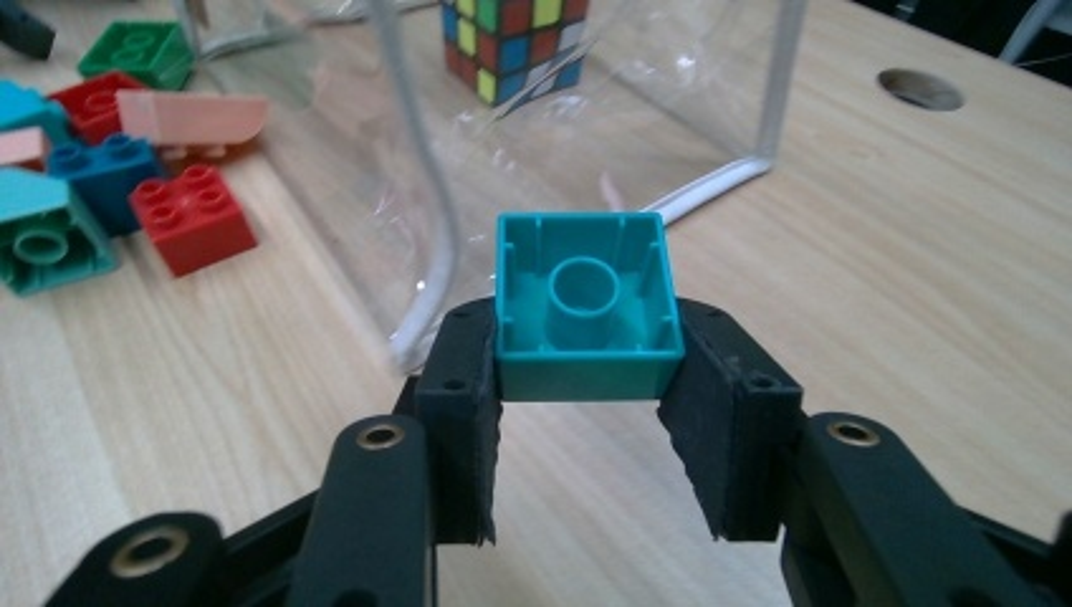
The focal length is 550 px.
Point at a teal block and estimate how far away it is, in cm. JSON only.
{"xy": [54, 241], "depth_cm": 19.1}
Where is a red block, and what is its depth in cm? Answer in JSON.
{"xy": [188, 208], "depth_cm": 19.9}
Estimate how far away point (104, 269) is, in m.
0.20
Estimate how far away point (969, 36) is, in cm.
167.2
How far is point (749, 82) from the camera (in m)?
0.32
